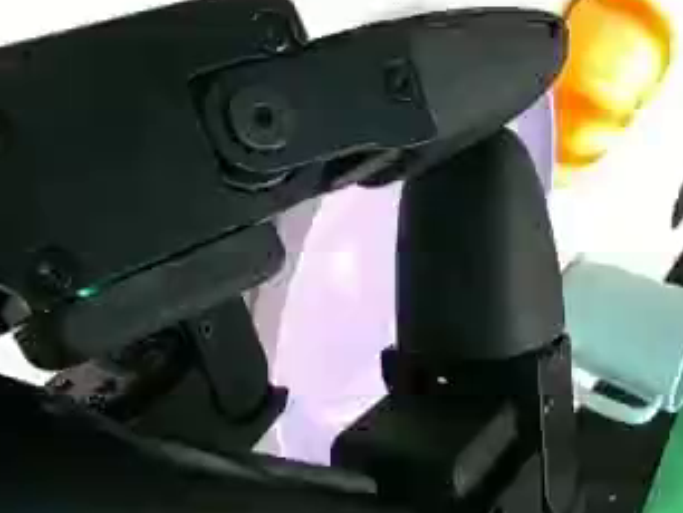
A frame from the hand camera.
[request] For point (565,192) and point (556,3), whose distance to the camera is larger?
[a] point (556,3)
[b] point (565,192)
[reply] [b] point (565,192)
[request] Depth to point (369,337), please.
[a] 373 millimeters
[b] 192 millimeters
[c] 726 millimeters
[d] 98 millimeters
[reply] [a] 373 millimeters
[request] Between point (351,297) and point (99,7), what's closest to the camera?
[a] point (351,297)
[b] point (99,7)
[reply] [b] point (99,7)
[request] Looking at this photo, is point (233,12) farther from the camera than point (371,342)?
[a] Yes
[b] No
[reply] [b] No
